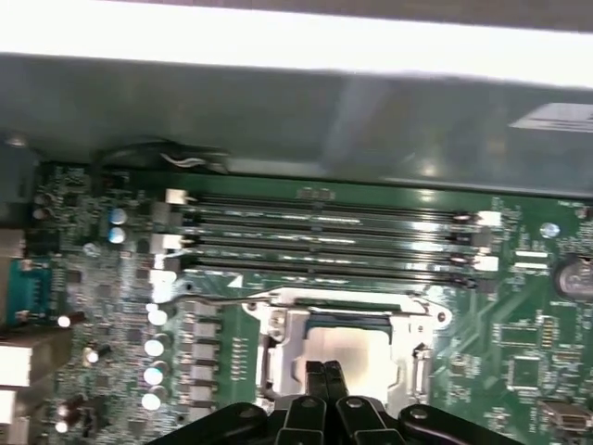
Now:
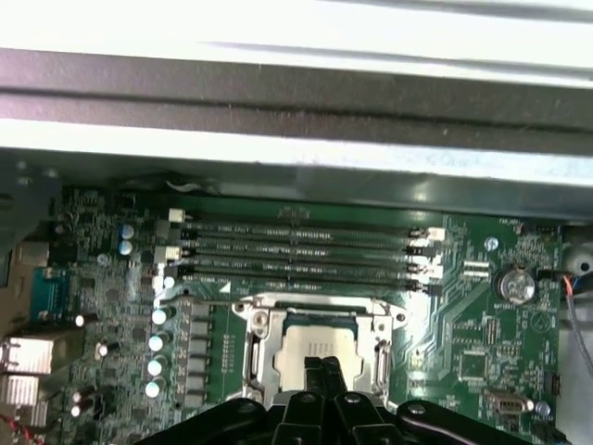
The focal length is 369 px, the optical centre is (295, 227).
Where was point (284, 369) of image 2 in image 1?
hidden
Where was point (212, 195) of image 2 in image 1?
[219, 173]
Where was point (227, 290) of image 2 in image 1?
[237, 285]
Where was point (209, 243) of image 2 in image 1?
[216, 229]
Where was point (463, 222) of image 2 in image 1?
[516, 205]
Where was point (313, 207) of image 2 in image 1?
[339, 187]
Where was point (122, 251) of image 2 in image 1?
[113, 239]
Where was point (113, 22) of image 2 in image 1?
out of view
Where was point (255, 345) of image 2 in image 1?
[271, 349]
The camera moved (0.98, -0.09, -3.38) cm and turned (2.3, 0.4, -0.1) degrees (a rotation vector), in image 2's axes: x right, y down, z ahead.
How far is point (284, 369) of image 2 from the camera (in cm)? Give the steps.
In image 1: hidden, so can't triangulate
Estimated depth ≈ 20.6 cm
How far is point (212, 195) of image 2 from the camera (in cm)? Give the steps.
In image 1: (219, 173)
Lens distortion: small
With the camera's turn undone = (219, 173) rotated by (-2.3, -0.4, 0.1) degrees = (217, 188)
Parallax in y = 188 - 195 = -7 px, too small to triangulate
Estimated depth ≈ 21.8 cm
